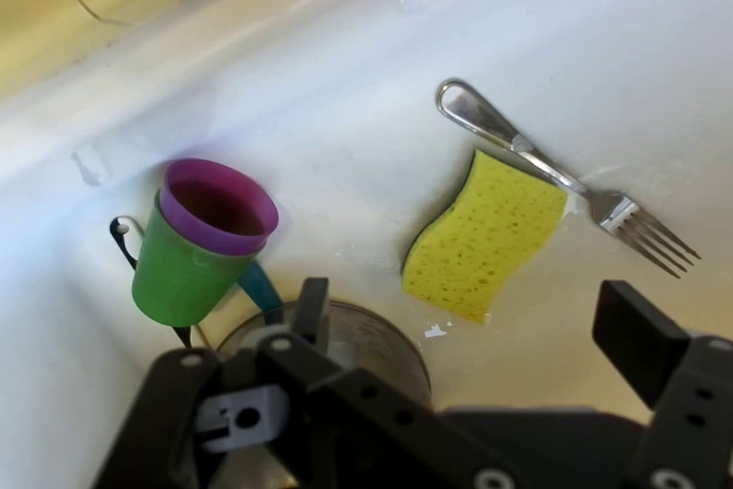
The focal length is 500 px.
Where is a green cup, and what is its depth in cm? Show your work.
Pixel: (186, 276)
Endpoints: (140, 250), (224, 294)
Size in the image = √((224 − 140)² + (294 − 250)²) = 95 px
True size ≈ 6.1 cm
Distance from the camera = focal length × true size ÷ size in the image = 500 × 6.1 ÷ 95 = 32.1 cm
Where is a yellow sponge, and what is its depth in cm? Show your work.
Pixel: (494, 228)
Endpoints: (437, 306), (526, 174)
Size in the image = √((526 − 437)² + (306 − 174)²) = 159 px
True size ≈ 11.5 cm
Distance from the camera = focal length × true size ÷ size in the image = 500 × 11.5 ÷ 159 = 36.2 cm
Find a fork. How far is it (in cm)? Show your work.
Pixel: (621, 216)
Endpoints: (438, 88), (691, 266)
Size in the image = √((691 − 438)² + (266 − 88)²) = 309 px
True size ≈ 23.2 cm
Distance from the camera = focal length × true size ÷ size in the image = 500 × 23.2 ÷ 309 = 37.5 cm
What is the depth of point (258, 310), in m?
0.400
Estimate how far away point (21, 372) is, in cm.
32.2
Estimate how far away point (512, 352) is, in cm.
40.8
